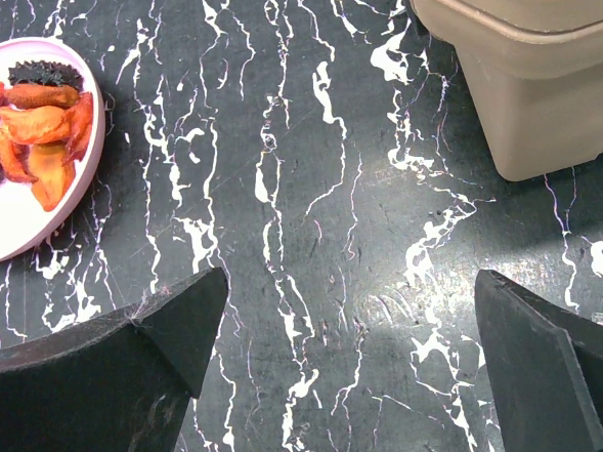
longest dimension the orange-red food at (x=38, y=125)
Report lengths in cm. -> 4.9 cm
